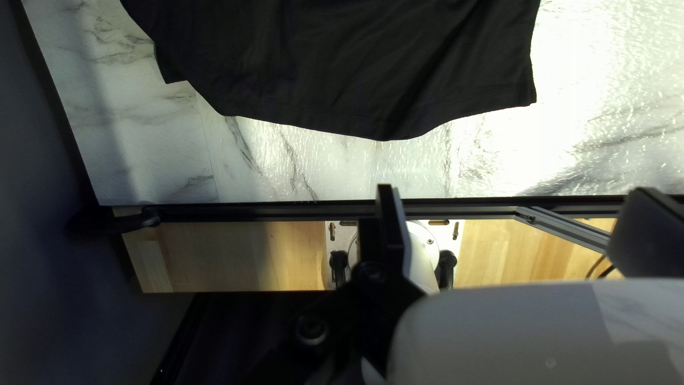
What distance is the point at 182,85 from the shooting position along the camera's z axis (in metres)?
0.432

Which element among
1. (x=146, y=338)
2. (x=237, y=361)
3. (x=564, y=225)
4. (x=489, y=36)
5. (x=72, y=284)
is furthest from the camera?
(x=237, y=361)

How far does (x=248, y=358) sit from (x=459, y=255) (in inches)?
18.30

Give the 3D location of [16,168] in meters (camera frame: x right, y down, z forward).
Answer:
(-0.354, -0.038, 0.423)

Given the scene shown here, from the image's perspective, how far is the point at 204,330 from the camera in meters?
0.826

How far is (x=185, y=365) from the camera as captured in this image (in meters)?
0.753

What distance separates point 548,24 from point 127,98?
458 millimetres

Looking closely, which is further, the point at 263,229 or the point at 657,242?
the point at 263,229

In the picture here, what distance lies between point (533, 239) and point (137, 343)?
0.638 meters

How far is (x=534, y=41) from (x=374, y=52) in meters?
0.166

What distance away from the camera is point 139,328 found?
647 millimetres

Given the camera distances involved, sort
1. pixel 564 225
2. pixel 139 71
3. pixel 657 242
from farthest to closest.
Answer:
1. pixel 564 225
2. pixel 139 71
3. pixel 657 242

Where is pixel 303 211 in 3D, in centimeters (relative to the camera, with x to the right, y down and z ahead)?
(-5.1, 1.1, 50.2)

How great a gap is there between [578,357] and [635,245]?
94mm

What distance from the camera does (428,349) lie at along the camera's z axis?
7.2cm

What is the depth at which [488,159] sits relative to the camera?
18.64 inches

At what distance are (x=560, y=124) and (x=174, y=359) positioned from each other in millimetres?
753

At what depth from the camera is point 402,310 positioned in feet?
0.307

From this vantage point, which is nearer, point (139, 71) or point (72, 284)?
point (139, 71)

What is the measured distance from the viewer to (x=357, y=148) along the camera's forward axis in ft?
1.536

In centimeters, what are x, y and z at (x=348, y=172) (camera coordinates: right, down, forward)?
(0.7, -3.8, 48.5)

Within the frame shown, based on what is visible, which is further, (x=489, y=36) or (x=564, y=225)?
(x=564, y=225)

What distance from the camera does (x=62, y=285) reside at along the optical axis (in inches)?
19.12
